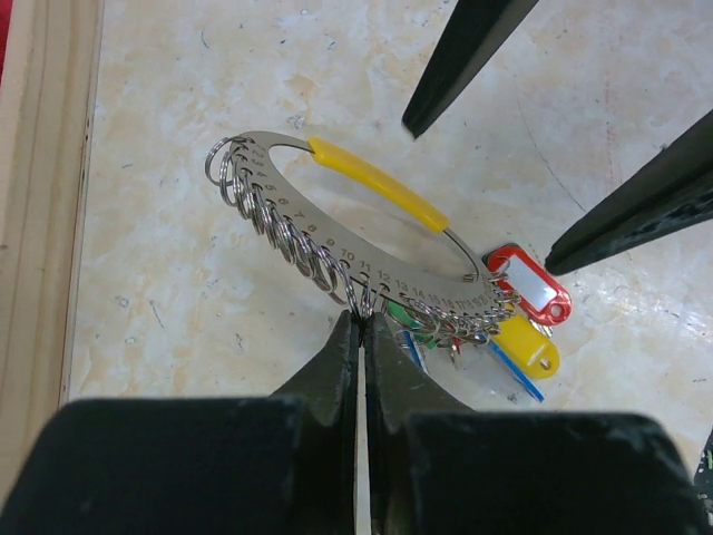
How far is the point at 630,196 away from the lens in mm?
107

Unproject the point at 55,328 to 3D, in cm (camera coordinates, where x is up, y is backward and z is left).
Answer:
(-3.5, -25.0, 17.9)

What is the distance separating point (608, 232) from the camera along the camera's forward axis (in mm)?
106

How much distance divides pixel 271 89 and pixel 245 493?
288 mm

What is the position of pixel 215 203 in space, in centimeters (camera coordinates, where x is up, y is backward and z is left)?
(4.0, -26.8, 9.1)

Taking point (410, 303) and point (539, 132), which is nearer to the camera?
point (410, 303)

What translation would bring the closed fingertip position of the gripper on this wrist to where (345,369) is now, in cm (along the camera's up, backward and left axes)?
(-0.3, 5.4, 0.5)

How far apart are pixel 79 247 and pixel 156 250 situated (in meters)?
0.054

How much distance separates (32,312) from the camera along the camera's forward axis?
9.33 inches

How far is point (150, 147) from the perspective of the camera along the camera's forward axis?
0.937ft

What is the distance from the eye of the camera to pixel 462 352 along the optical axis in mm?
225

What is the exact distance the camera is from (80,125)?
28.7 cm

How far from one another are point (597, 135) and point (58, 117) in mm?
323

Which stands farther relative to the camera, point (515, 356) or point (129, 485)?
point (515, 356)

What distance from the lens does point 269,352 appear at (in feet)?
0.793

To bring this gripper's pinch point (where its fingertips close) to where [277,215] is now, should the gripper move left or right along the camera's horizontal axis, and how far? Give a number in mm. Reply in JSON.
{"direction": "left", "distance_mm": 29}

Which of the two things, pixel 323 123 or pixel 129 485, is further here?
pixel 323 123

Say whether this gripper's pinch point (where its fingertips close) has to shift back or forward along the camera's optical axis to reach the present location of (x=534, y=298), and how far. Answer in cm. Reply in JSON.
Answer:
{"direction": "forward", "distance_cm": 7.6}

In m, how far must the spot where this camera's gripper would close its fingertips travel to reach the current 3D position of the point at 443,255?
0.103

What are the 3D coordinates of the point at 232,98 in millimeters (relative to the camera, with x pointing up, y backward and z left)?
(111, -285, 85)

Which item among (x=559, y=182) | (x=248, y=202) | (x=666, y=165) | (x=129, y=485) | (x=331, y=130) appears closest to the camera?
(x=129, y=485)

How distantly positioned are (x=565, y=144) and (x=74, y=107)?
308mm

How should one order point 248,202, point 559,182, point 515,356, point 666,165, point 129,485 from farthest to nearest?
point 559,182, point 515,356, point 248,202, point 666,165, point 129,485

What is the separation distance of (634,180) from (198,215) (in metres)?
0.232

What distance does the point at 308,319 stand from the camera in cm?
24.3

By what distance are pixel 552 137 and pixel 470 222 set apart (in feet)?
0.223

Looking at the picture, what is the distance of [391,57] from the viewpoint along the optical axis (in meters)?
0.273
